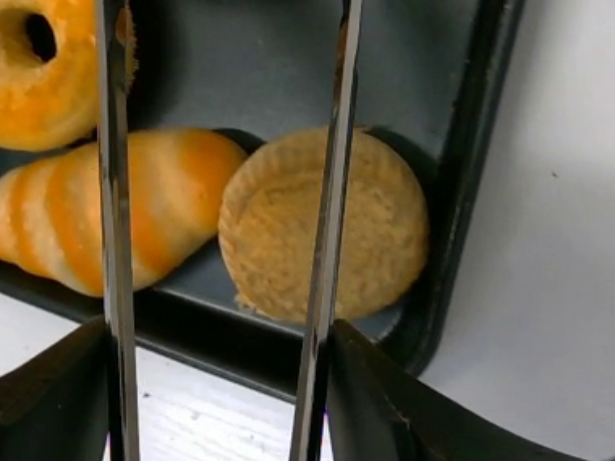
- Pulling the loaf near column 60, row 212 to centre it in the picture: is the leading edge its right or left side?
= right
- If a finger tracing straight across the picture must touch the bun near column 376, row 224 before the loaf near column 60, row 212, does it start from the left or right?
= right
